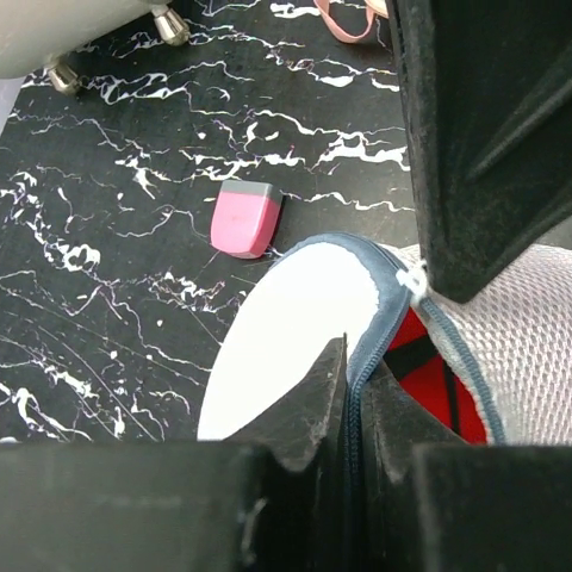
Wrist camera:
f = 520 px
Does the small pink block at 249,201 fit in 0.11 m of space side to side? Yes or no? yes
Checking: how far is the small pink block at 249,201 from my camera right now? 35.9 cm
